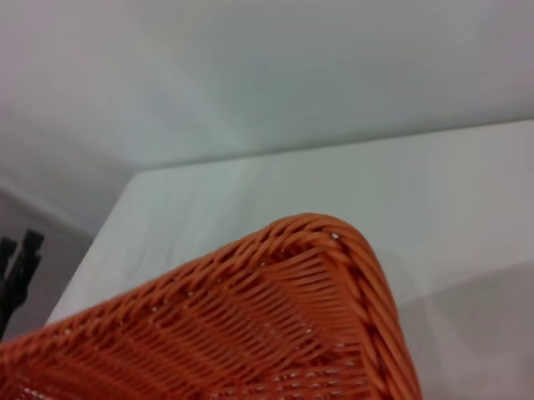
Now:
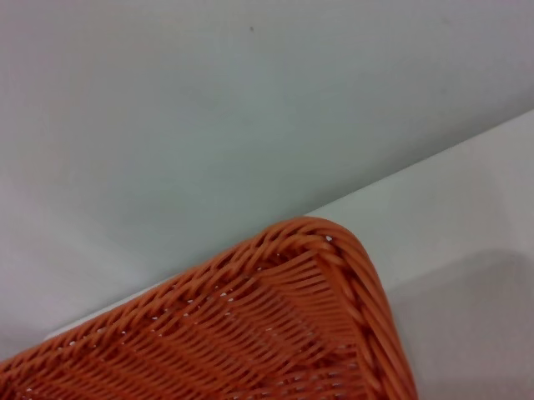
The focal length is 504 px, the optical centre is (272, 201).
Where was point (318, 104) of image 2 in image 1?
[509, 20]
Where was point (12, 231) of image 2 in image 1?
[131, 75]
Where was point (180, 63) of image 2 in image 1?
out of view
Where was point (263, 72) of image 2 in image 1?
out of view
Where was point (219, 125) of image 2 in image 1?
[384, 18]
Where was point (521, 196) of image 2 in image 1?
out of view
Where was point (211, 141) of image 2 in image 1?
[368, 33]
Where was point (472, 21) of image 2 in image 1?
out of view
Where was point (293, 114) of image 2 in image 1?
[475, 25]
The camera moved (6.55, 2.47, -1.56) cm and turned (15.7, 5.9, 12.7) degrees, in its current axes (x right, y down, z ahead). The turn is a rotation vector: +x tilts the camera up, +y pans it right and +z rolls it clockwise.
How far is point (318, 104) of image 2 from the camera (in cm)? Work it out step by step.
Match in image 1: (509, 20)
Lens distortion: small
With the camera's turn undone = (509, 20) rotated by (-15.7, -5.9, -12.7) degrees = (409, 132)
Shift in x = 409 − 318 = 91 px
Pixels from centre = 409 − 272 = 137 px
Depth = (focal length × move right − pixels from centre × move ahead) / shift = (504 × 6.55 − 137 × (-1.56)) / 91 = (3301.2 − (-213.72)) / 91 = 3514.92 / 91 = 38.6 cm
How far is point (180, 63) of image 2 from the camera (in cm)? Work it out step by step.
Match in image 1: out of view, so can't triangulate
Estimated depth ≈ 36.7 cm
